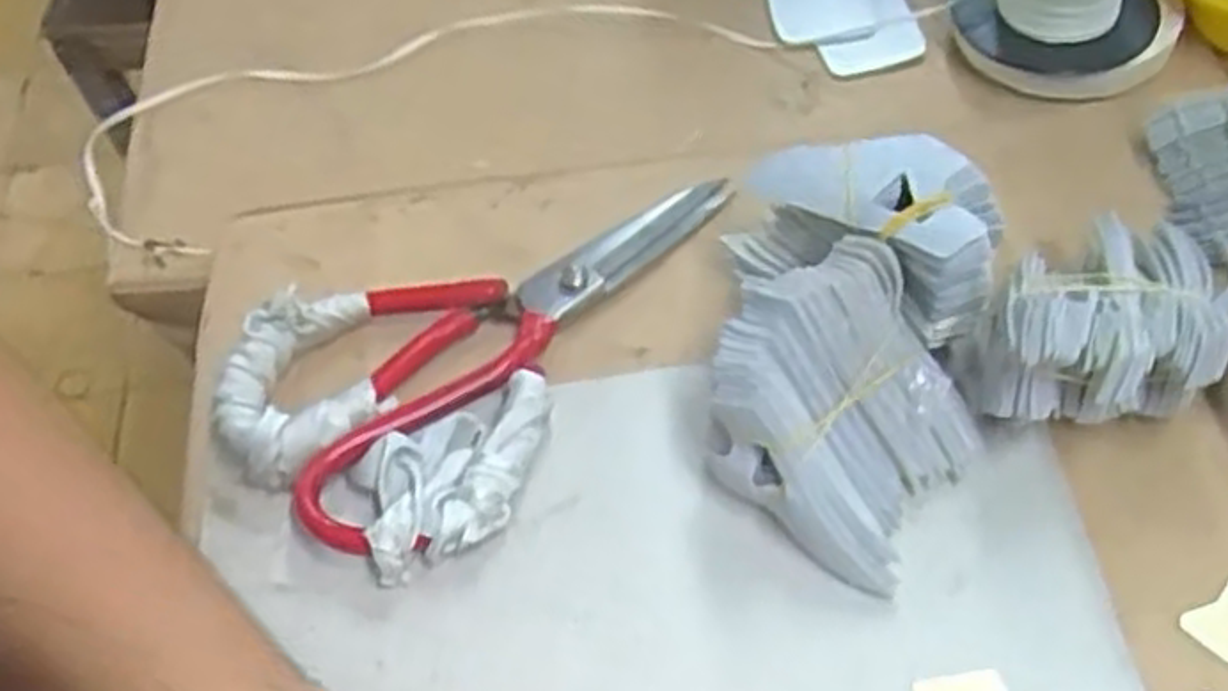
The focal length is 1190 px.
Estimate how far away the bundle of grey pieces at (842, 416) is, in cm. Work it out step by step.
Edge pixels: (865, 235), (867, 592)
Physical span ≈ 12.3 cm
Span in pixels = √((867 − 865)² + (592 − 235)²) = 357 px
Distance from the camera = focal length × physical span ÷ span in pixels = 1190 × 12.3 ÷ 357 = 41.0 cm
